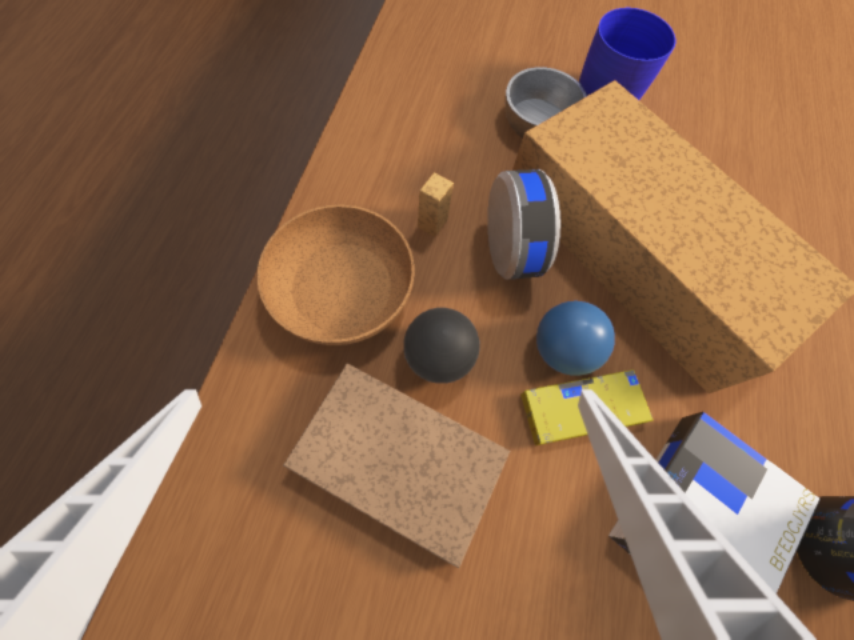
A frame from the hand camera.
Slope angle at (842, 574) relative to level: 90 degrees
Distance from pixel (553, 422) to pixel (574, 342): 6.3 cm
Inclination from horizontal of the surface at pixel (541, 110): 0 degrees
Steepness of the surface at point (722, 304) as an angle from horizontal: 0 degrees
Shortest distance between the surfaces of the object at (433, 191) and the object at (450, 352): 8.4 cm
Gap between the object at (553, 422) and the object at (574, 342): 0.5 cm
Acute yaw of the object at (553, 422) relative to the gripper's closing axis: 11 degrees
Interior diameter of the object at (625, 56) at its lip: 6.9 cm
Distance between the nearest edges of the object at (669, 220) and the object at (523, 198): 1.2 cm
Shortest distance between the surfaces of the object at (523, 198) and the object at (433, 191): 3.3 cm
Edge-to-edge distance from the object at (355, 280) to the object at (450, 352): 1.2 cm
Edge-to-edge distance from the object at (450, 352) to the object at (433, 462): 1.6 cm
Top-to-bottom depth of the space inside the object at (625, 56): 6.9 cm
